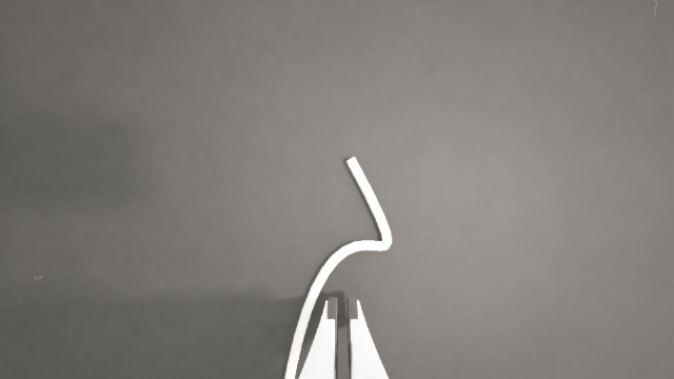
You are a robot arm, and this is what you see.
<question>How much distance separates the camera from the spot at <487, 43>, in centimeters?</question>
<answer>Roughly 15.1 centimeters</answer>
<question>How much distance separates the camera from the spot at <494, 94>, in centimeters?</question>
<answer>Roughly 15.2 centimeters</answer>
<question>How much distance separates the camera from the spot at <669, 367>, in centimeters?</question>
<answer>Roughly 15.8 centimeters</answer>
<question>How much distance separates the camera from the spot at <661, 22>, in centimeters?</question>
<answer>Roughly 15.7 centimeters</answer>
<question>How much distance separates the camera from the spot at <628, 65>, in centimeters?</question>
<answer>Roughly 15.6 centimeters</answer>
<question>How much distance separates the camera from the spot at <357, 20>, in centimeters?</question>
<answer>Roughly 14.7 centimeters</answer>
